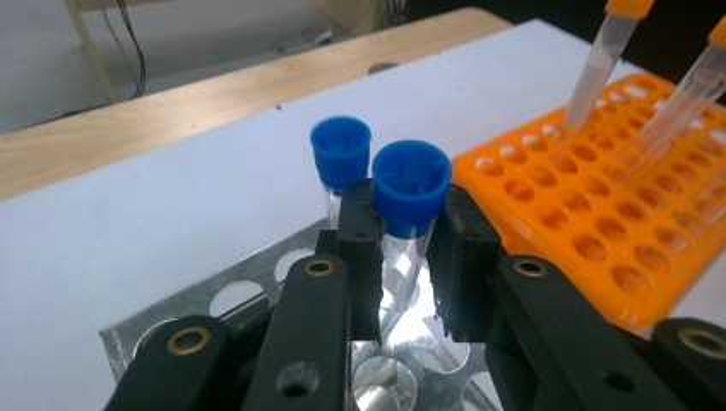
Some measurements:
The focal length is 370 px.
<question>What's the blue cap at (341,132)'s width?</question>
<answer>Around 0.012 m across.</answer>
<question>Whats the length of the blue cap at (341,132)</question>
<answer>Probably 0.019 m.</answer>
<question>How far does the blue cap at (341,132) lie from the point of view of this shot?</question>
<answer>I'd estimate 0.090 m.</answer>
